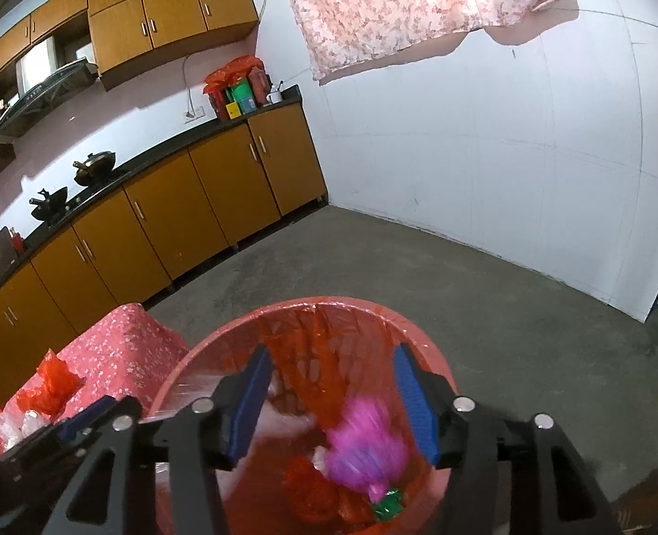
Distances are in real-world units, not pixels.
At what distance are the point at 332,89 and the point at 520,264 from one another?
48.41 inches

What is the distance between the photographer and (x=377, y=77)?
102.7 centimetres

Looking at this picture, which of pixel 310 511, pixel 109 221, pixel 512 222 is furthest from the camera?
pixel 109 221

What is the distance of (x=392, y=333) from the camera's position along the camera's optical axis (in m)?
0.247

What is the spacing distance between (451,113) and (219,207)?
1299 millimetres

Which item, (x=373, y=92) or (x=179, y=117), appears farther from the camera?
(x=179, y=117)

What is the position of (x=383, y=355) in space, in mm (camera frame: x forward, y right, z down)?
(271, 54, 87)

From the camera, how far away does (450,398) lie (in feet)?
0.262

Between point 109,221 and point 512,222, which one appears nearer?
point 512,222

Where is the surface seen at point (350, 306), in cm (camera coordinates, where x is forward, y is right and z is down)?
(27.9, 2.1, 3.9)

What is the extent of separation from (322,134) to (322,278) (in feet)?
3.027

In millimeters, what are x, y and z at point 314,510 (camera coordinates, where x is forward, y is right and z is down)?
(250, -19, 289)

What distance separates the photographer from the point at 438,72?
79.3 cm

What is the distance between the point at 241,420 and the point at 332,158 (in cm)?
173.9

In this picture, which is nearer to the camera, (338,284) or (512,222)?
(512,222)

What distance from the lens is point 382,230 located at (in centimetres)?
148.1

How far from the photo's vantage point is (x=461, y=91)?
2.531ft

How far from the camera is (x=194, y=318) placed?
50.34 inches

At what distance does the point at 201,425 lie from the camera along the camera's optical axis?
6.5cm

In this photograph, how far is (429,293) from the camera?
98.6 cm

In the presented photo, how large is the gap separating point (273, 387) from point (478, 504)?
339 millimetres

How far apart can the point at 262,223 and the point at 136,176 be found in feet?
2.742

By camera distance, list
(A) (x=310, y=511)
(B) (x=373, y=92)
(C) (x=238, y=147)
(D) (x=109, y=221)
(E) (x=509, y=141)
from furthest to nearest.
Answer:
(C) (x=238, y=147) → (D) (x=109, y=221) → (B) (x=373, y=92) → (E) (x=509, y=141) → (A) (x=310, y=511)
